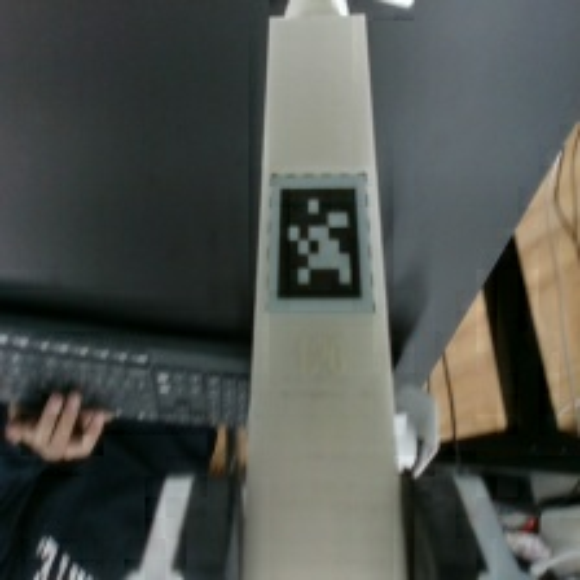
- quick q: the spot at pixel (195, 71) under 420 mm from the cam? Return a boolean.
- True
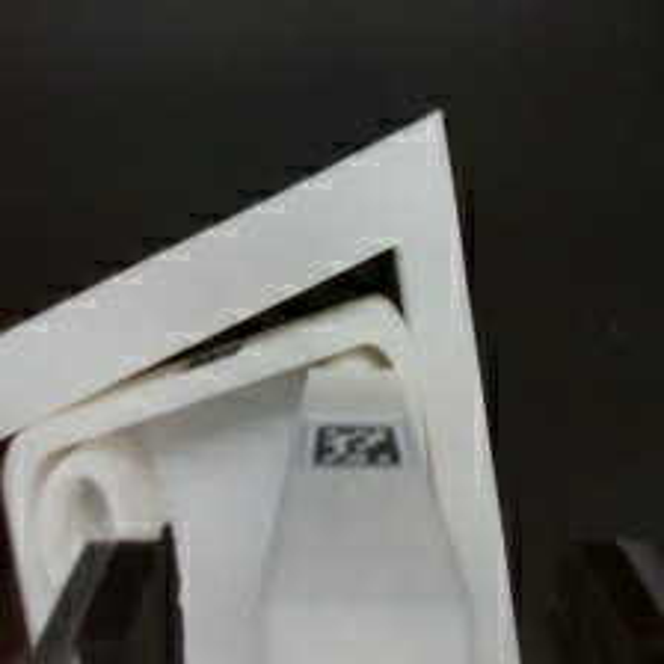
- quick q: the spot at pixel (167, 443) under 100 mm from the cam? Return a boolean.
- False
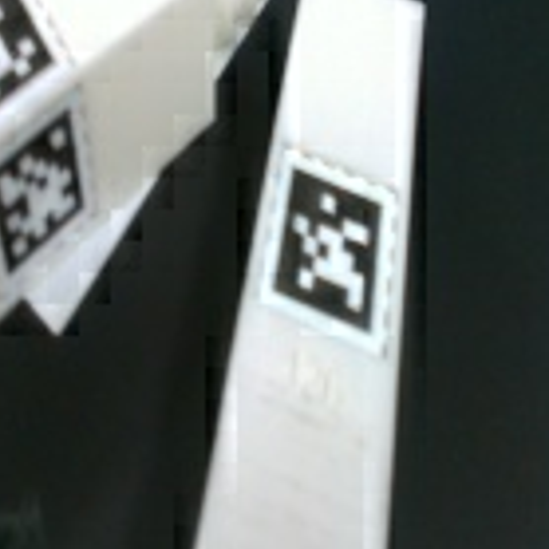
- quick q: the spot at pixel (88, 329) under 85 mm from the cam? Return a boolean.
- False
